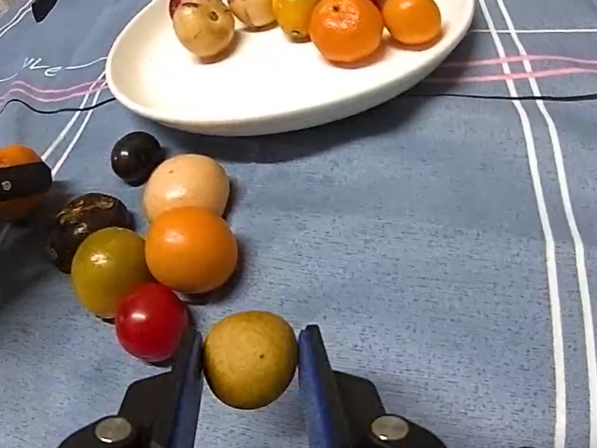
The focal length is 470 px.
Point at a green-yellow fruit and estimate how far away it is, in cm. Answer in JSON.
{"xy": [109, 270], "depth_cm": 19.8}
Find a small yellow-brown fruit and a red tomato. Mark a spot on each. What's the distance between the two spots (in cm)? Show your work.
Small yellow-brown fruit: pixel (250, 359), depth ≈ 11.1 cm
Red tomato: pixel (151, 321), depth ≈ 17.9 cm
Offset in the image plane ≈ 4.0 cm
Depth offset = 17.9 - 11.1 = 6.8 cm
Total distance = √(offset in the image plane² + depth offset²) = √(4.0² + 6.8²) = 7.9 cm
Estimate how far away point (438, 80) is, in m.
0.245
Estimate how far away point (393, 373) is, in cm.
15.9
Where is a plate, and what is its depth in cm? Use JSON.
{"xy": [184, 91], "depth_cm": 30.7}
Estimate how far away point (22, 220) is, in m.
0.279
